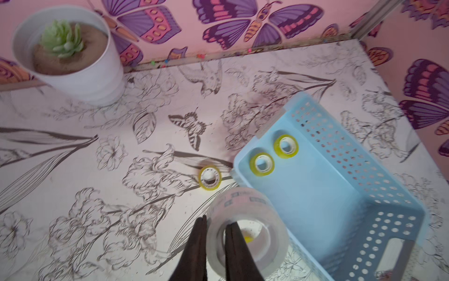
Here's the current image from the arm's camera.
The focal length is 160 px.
Euclidean the succulent seen at (61, 42)–the yellow tape roll seen at (286, 143):
0.428 metres.
the yellow tape roll seen at (286, 143) aperture needed:
0.049 metres.
